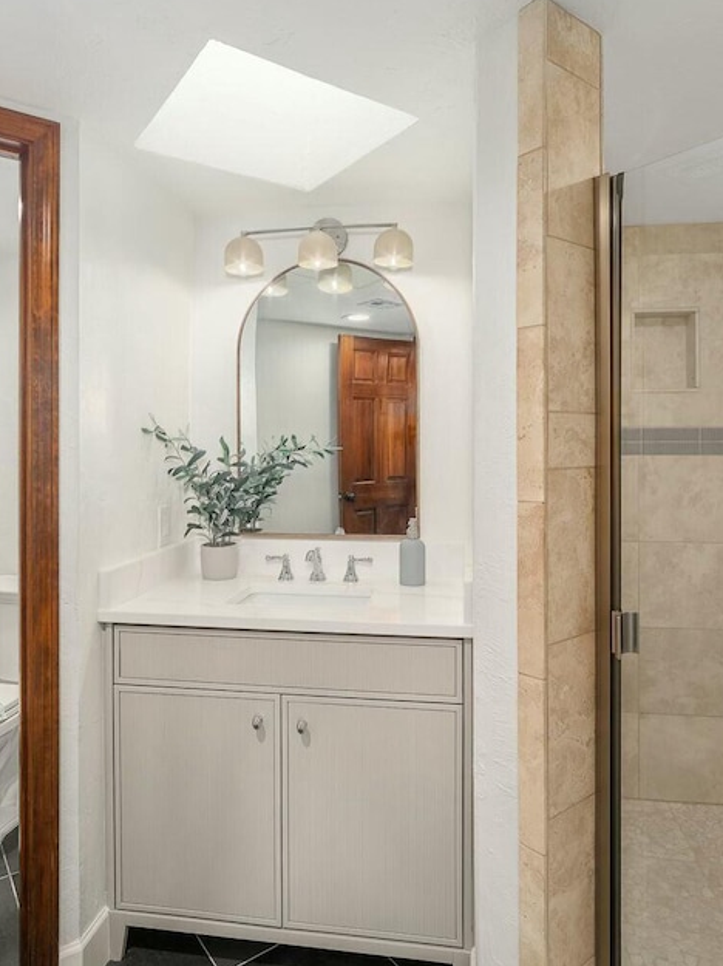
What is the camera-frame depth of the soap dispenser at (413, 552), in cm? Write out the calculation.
Edge pixels: (412, 517), (412, 587)
Actual span parallel to the image plane ≈ 24.0 cm
Span in the image = 587 - 517 = 70 px
Focal length ≈ 660 px
Depth = focal length * actual span / span in the image = 660 * 24.0 / 70 = 226.3 cm
